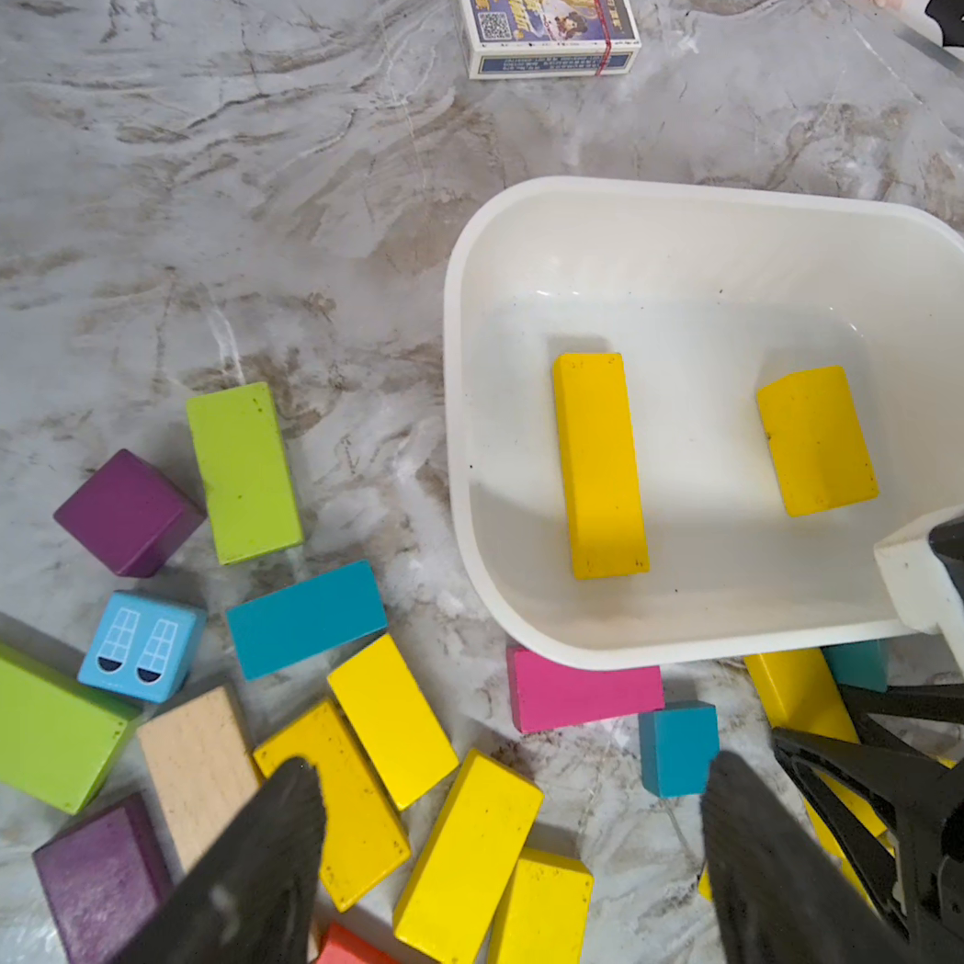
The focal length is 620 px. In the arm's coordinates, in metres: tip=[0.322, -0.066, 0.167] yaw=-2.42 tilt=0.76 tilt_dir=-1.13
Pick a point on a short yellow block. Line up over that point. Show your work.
Short yellow block: pixel (387, 708)
Where the gripper would land: (418, 686)
Gap right in the image ≈ -0.011 m
Gap up in the image ≈ -0.006 m
Image right, in the arm's axes = (cos(yaw), sin(yaw)) = (cos(-2.42), sin(-2.42)) = (-0.751, -0.661)
Image up, in the arm's axes = (-sin(yaw), cos(yaw)) = (0.661, -0.751)
Move = gap right × image right + gap up × image up = -0.011 × (-0.751, -0.661) + (-0.006) × (0.661, -0.751) = (0.004, 0.012) m
New position = tip + move = (0.322, -0.066) + (0.004, 0.012) = (0.326, -0.054) m
Distance to move = √(0.004² + 0.012²) = 0.013 m
Already lined up (within 0.02 m)? 0.013 < 0.02, so yes
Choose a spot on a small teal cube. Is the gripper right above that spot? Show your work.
Small teal cube: pixel (141, 652)
Where the gripper would land: (418, 686)
Gap right in the image ≈ -0.091 m
Gap up in the image ≈ 0.012 m
Image right, in the arm's axes = (cos(yaw), sin(yaw)) = (cos(-2.42), sin(-2.42)) = (-0.751, -0.661)
Image up, in the arm's axes = (-sin(yaw), cos(yaw)) = (0.661, -0.751)
Move = gap right × image right + gap up × image up = -0.091 × (-0.751, -0.661) + 0.012 × (0.661, -0.751) = (0.076, 0.051) m
New position = tip + move = (0.322, -0.066) + (0.076, 0.051) = (0.398, -0.015) m
Distance to move = √(0.076² + 0.051²) = 0.092 m
Lined up (within 0.02 m)? 0.092 ≥ 0.02, so no
